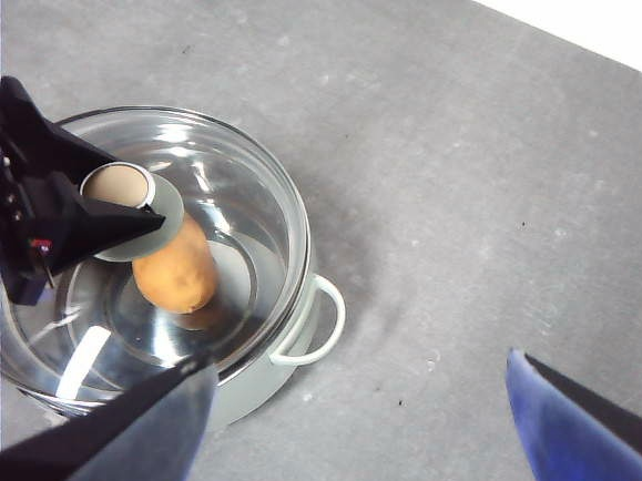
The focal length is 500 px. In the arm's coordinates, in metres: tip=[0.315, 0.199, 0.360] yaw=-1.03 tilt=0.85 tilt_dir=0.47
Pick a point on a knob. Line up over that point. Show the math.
Knob: at (119, 187)
Spot straight below the gripper: (325, 472)
Gap right in the picture ≈ -0.145 m
Gap up in the picture ≈ 0.149 m
Picture right, in the arm's axes = (cos(yaw), sin(yaw)) = (cos(-1.03), sin(-1.03)) = (0.515, -0.857)
Picture up, in the arm's axes = (-sin(yaw), cos(yaw)) = (0.857, 0.515)
Move = gap right × picture right + gap up × picture up = -0.145 × (0.515, -0.857) + 0.149 × (0.857, 0.515) = (0.053, 0.201) m
New position = tip + move = (0.315, 0.199) + (0.053, 0.201) = (0.368, 0.400) m
Distance to move = √(0.053² + 0.201²) = 0.208 m
Lined up already (within 0.02 m)? 0.208 ≥ 0.02, so no
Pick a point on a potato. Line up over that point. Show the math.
Potato: at (175, 270)
Spot straight below the gripper: (325, 472)
Gap right in the picture ≈ -0.128 m
Gap up in the picture ≈ 0.135 m
Picture right, in the arm's axes = (cos(yaw), sin(yaw)) = (cos(-1.03), sin(-1.03)) = (0.515, -0.857)
Picture up, in the arm's axes = (-sin(yaw), cos(yaw)) = (0.857, 0.515)
Move = gap right × picture right + gap up × picture up = -0.128 × (0.515, -0.857) + 0.135 × (0.857, 0.515) = (0.050, 0.179) m
New position = tip + move = (0.315, 0.199) + (0.050, 0.179) = (0.365, 0.378) m
Distance to move = √(0.050² + 0.179²) = 0.186 m
Lined up already (within 0.02 m)? 0.186 ≥ 0.02, so no
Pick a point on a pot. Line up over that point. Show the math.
Pot: at (266, 377)
Spot straight below the gripper: (325, 472)
Gap right in the picture ≈ -0.050 m
Gap up in the picture ≈ 0.058 m
Picture right, in the arm's axes = (cos(yaw), sin(yaw)) = (cos(-1.03), sin(-1.03)) = (0.515, -0.857)
Picture up, in the arm's axes = (-sin(yaw), cos(yaw)) = (0.857, 0.515)
Move = gap right × picture right + gap up × picture up = -0.050 × (0.515, -0.857) + 0.058 × (0.857, 0.515) = (0.024, 0.073) m
New position = tip + move = (0.315, 0.199) + (0.024, 0.073) = (0.339, 0.272) m
Distance to move = √(0.024² + 0.073²) = 0.077 m
Lined up already (within 0.02 m)? 0.077 ≥ 0.02, so no
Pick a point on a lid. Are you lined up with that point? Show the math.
Lid: at (233, 211)
Spot straight below the gripper: (325, 472)
Gap right in the picture ≈ -0.097 m
Gap up in the picture ≈ 0.210 m
Picture right, in the arm's axes = (cos(yaw), sin(yaw)) = (cos(-1.03), sin(-1.03)) = (0.515, -0.857)
Picture up, in the arm's axes = (-sin(yaw), cos(yaw)) = (0.857, 0.515)
Move = gap right × picture right + gap up × picture up = -0.097 × (0.515, -0.857) + 0.210 × (0.857, 0.515) = (0.130, 0.191) m
New position = tip + move = (0.315, 0.199) + (0.130, 0.191) = (0.445, 0.390) m
Distance to move = √(0.130² + 0.191²) = 0.231 m
Lined up (within 0.02 m)? 0.231 ≥ 0.02, so no
